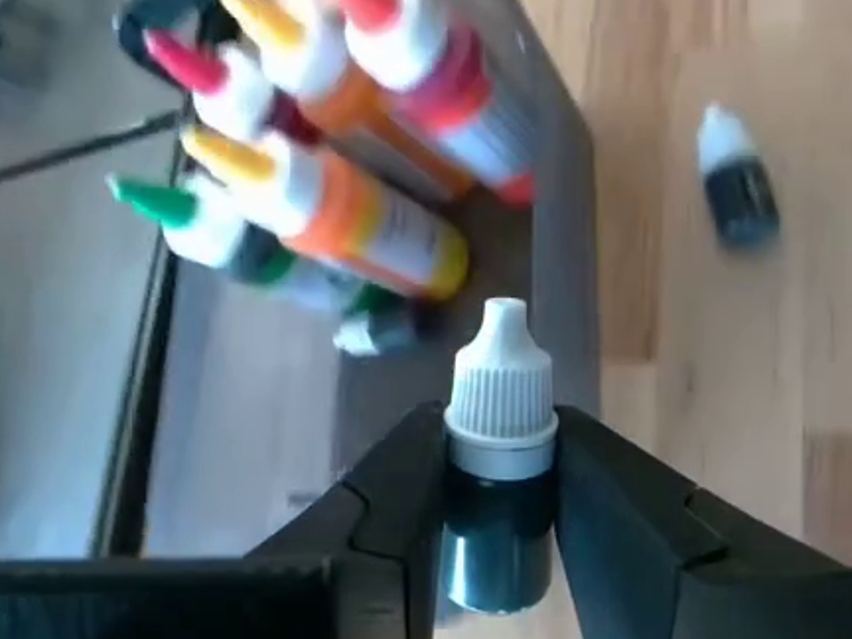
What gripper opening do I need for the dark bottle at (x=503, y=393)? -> Roughly 1.5 cm
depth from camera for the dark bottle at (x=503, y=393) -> Roughly 9.0 cm
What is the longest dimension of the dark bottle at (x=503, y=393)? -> Roughly 4.7 cm
